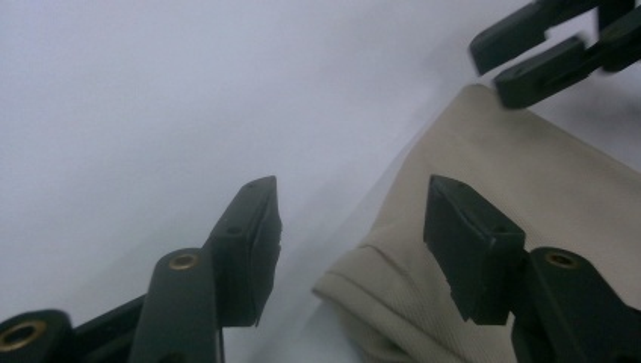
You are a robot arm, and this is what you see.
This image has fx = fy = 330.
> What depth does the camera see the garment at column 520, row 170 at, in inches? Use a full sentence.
Relative to the camera, the garment at column 520, row 170 sits at a depth of 7.2 in.
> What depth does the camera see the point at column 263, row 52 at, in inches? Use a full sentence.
Relative to the camera, the point at column 263, row 52 sits at a depth of 8.4 in.
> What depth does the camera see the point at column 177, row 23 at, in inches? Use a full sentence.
Relative to the camera, the point at column 177, row 23 sits at a depth of 8.6 in.
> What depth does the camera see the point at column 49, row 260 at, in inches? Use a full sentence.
Relative to the camera, the point at column 49, row 260 sits at a depth of 5.1 in.
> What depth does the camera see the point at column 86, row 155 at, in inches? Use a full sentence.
Relative to the camera, the point at column 86, row 155 sits at a depth of 6.1 in.
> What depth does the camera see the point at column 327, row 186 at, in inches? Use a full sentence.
Relative to the camera, the point at column 327, row 186 sits at a depth of 6.5 in.
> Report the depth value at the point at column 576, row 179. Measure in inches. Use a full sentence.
The distance between the camera and the point at column 576, row 179 comes out to 7.2 in.
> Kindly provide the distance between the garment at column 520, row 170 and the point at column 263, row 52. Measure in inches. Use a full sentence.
A string stretched from the garment at column 520, row 170 to the point at column 263, row 52 would measure 6.7 in.
